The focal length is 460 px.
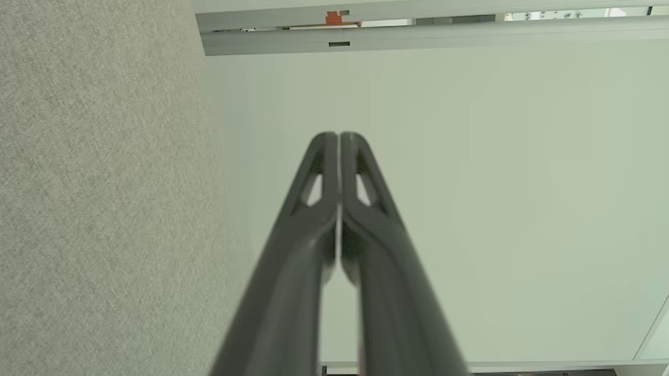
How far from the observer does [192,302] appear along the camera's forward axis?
381 mm

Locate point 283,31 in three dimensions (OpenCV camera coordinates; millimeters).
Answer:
(-83, -256, 714)

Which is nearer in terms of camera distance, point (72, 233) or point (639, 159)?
point (72, 233)

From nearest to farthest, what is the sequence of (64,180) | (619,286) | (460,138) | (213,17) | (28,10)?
(28,10) → (64,180) → (213,17) → (460,138) → (619,286)

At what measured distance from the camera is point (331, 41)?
72.1 cm

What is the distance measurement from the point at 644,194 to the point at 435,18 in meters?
0.548

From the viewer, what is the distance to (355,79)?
0.761 meters

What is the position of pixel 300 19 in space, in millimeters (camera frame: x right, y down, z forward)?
(-54, -270, 698)

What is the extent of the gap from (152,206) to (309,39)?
49.4 centimetres

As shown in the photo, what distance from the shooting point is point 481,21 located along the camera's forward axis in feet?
2.276

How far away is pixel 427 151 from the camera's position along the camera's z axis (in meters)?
0.848

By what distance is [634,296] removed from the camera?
1072 millimetres

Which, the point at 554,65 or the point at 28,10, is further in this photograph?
the point at 554,65

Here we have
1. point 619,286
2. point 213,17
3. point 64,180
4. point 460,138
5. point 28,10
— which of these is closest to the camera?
point 28,10

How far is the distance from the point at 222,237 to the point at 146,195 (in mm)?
175

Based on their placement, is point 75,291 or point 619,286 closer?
point 75,291

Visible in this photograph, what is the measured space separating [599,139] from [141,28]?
31.50 inches

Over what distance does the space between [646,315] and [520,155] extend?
0.586 m

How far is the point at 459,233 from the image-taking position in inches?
38.47

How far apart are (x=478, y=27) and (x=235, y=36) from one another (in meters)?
0.393

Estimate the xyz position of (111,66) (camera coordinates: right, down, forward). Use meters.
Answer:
(-0.129, -0.069, 0.250)

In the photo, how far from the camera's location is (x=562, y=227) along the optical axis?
950 millimetres

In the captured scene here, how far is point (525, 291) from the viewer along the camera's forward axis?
3.535ft
